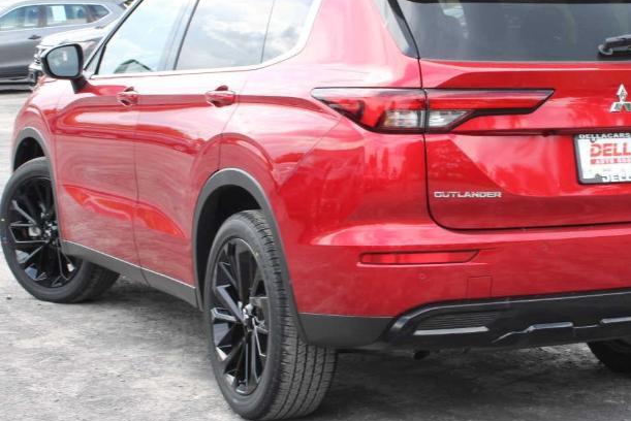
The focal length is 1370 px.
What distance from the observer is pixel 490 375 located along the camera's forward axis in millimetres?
5672

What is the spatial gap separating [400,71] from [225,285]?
126cm

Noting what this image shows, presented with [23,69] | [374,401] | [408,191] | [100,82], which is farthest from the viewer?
[23,69]

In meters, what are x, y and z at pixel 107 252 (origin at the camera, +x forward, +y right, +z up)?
(6.38, -0.96, -0.19)

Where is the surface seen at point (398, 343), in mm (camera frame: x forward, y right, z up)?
(4430, 268, -430)

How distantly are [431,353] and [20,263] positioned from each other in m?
2.52

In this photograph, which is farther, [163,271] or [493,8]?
[163,271]

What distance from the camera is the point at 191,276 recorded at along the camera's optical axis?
18.1 feet

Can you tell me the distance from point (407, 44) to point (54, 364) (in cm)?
239

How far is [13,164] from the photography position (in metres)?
7.73

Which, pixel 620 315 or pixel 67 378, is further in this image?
pixel 67 378

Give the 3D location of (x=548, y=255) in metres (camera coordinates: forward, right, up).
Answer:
(4.38, 0.75, -0.15)

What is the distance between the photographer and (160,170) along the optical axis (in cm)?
569

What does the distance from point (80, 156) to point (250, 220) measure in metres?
1.98

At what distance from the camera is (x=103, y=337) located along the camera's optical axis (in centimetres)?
645

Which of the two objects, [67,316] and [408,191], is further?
[67,316]

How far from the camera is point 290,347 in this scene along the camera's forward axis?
15.5ft

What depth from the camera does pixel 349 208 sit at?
14.3 ft

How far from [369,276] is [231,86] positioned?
1.11 meters

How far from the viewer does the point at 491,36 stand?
4.46 meters

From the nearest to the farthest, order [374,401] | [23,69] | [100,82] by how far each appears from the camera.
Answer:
1. [374,401]
2. [100,82]
3. [23,69]

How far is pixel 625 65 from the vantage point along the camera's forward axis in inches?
179

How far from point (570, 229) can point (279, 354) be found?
3.60 ft
